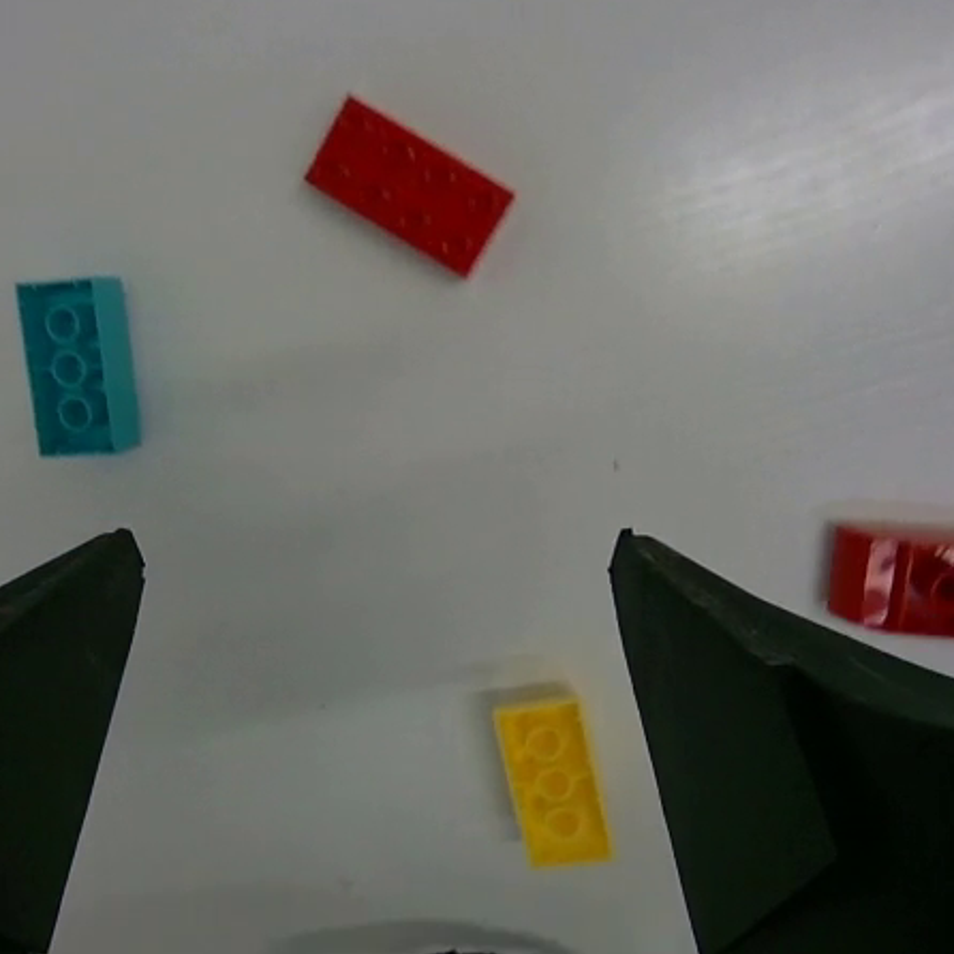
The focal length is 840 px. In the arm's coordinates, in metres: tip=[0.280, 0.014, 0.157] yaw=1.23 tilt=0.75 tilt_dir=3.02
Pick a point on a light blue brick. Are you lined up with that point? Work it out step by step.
Light blue brick: pixel (78, 364)
Where the gripper would land, going straight down: (475, 441)
Offset right in the image: about -0.141 m
Offset up in the image: about 0.029 m
Image right, in the arm's axes = (cos(yaw), sin(yaw)) = (cos(1.23), sin(1.23)) = (0.334, 0.942)
Image up, in the arm's axes = (-sin(yaw), cos(yaw)) = (-0.942, 0.334)
Move = offset right * image right + offset up * image up = -0.141 * (0.334, 0.942) + 0.029 * (-0.942, 0.334) = (-0.074, -0.123) m
Target = tip + move = (0.280, 0.014) + (-0.074, -0.123) = (0.206, -0.109) m
Distance to move = sqrt((-0.074)^2 + (-0.123)^2) = 0.144 m
Lined up (within 0.02 m)? 0.144 >= 0.02, so no
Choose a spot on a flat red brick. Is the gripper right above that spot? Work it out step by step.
Flat red brick: pixel (409, 185)
Where the gripper would land, going straight down: (475, 441)
Offset right in the image: about -0.019 m
Offset up in the image: about 0.086 m
Image right, in the arm's axes = (cos(yaw), sin(yaw)) = (cos(1.23), sin(1.23)) = (0.334, 0.942)
Image up, in the arm's axes = (-sin(yaw), cos(yaw)) = (-0.942, 0.334)
Move = offset right * image right + offset up * image up = -0.019 * (0.334, 0.942) + 0.086 * (-0.942, 0.334) = (-0.087, 0.011) m
Target = tip + move = (0.280, 0.014) + (-0.087, 0.011) = (0.193, 0.025) m
Distance to move = sqrt((-0.087)^2 + 0.011^2) = 0.088 m
Lined up (within 0.02 m)? 0.088 >= 0.02, so no
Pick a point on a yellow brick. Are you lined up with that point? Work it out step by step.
Yellow brick: pixel (552, 775)
Where the gripper would land, going straight down: (475, 441)
Offset right in the image: about 0.029 m
Offset up in the image: about -0.118 m
Image right, in the arm's axes = (cos(yaw), sin(yaw)) = (cos(1.23), sin(1.23)) = (0.334, 0.942)
Image up, in the arm's axes = (-sin(yaw), cos(yaw)) = (-0.942, 0.334)
Move = offset right * image right + offset up * image up = 0.029 * (0.334, 0.942) + (-0.118) * (-0.942, 0.334) = (0.121, -0.012) m
Target = tip + move = (0.280, 0.014) + (0.121, -0.012) = (0.401, 0.002) m
Distance to move = sqrt(0.121^2 + (-0.012)^2) = 0.122 m
Lined up (within 0.02 m)? 0.122 >= 0.02, so no
